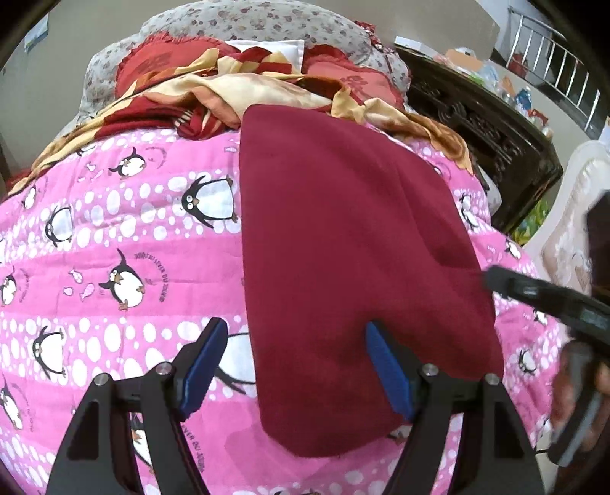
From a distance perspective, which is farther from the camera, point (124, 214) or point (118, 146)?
point (118, 146)

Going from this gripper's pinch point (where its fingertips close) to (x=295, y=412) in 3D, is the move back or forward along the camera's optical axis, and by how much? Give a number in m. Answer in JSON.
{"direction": "back", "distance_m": 0.020}

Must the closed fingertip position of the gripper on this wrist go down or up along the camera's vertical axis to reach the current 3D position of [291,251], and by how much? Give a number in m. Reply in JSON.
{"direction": "up", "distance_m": 0.040}

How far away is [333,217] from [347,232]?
1.3 centimetres

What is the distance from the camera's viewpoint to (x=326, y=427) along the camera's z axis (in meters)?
0.109

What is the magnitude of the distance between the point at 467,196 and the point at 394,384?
548mm

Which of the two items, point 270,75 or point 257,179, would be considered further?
point 270,75

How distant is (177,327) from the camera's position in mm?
164

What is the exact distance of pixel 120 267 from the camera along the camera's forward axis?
0.174 m

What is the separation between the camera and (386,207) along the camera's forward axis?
0.469ft

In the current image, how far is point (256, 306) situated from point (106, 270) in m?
0.165

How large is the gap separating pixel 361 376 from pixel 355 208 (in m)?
0.099

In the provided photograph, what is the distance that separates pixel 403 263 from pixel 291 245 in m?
0.068

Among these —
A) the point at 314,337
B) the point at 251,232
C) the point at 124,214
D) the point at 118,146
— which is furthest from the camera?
the point at 118,146

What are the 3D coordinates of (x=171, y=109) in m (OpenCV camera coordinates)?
(-0.160, -0.196, 0.225)

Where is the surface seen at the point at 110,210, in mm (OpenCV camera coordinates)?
(-188, -51, 179)

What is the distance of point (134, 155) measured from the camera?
0.204 metres

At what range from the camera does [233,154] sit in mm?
216

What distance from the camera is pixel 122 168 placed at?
0.194 m

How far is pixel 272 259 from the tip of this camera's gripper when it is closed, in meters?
0.038

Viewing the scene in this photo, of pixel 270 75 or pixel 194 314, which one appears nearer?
pixel 194 314

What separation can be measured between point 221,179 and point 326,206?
120 millimetres

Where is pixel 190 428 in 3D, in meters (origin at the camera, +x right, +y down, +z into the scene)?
(-0.075, 0.121, 0.124)

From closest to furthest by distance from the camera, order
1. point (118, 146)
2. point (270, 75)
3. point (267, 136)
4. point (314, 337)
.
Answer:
1. point (314, 337)
2. point (267, 136)
3. point (118, 146)
4. point (270, 75)

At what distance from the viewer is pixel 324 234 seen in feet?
0.438

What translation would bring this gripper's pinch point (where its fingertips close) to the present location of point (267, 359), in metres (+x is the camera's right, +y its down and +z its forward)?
(-0.015, 0.019, -0.012)

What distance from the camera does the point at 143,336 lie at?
15.3cm
